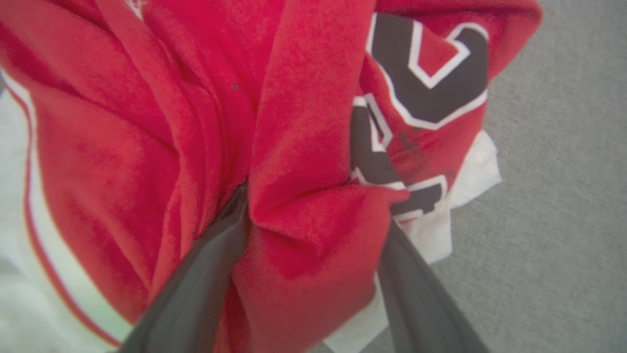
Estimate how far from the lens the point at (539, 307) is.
10.3cm
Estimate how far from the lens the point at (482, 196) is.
10.2cm
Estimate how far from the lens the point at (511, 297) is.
10.3cm
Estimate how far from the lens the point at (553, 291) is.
10.3cm
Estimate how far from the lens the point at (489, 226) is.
10.2cm
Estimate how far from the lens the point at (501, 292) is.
10.2cm
